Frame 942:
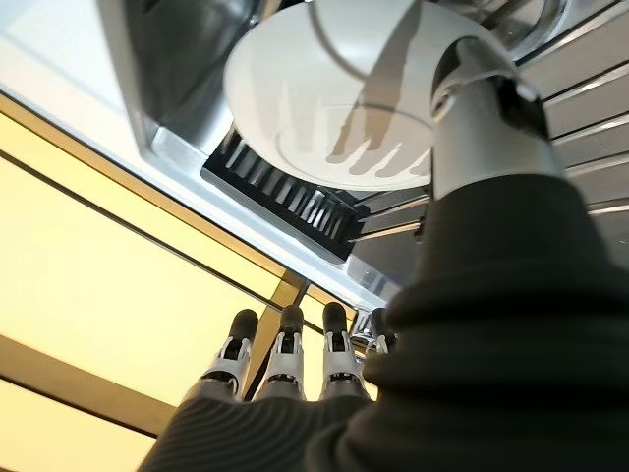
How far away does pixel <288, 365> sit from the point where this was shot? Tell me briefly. Maybe 4.3 inches.
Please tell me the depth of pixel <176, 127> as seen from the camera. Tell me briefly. Somewhere near 12.1 inches.
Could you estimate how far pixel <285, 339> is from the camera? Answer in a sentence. I'd estimate 4.7 inches.
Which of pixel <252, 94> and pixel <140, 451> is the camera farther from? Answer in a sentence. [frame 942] The farther one is pixel <140, 451>.
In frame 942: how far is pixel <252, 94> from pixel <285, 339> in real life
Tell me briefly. 5.7 inches
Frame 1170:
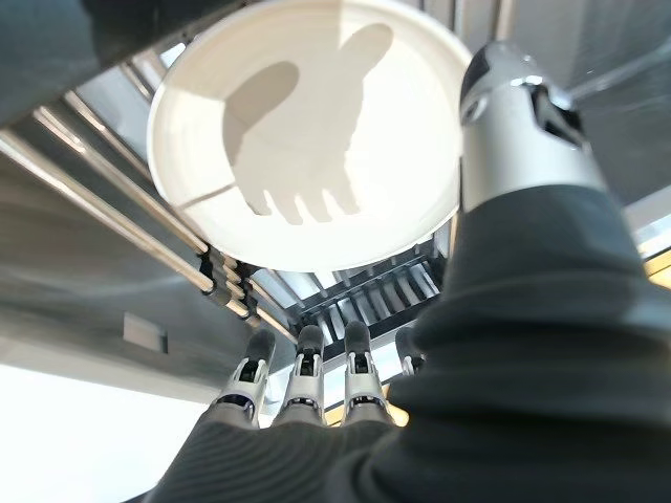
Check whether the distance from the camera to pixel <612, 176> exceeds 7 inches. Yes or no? Yes
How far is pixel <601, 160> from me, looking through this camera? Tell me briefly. Maybe 15.6 inches.
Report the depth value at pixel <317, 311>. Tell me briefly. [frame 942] Approximately 20.8 inches.
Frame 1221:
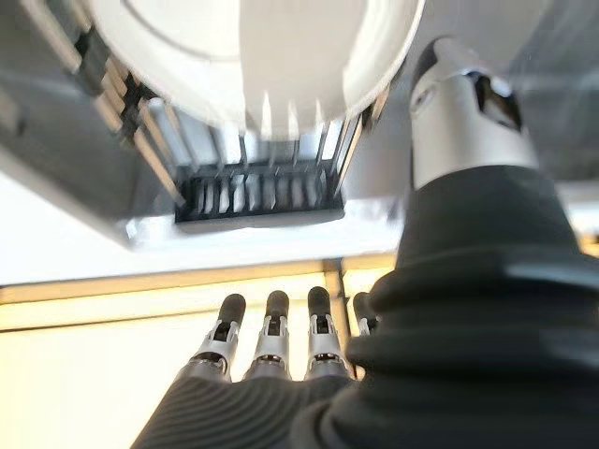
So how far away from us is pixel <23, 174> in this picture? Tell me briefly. 8.0 inches or so.
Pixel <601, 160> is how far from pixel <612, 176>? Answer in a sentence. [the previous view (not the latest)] My estimate is 1.0 inches.
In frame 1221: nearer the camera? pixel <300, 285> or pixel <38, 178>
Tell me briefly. Looks like pixel <38, 178>.
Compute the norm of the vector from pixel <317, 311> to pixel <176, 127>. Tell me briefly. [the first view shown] Close to 14.2 inches.
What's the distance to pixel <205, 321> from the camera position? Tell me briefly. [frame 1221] Looks like 17.8 inches.
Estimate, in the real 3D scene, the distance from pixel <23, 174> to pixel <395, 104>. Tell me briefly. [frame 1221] Somewhere around 16.5 inches.
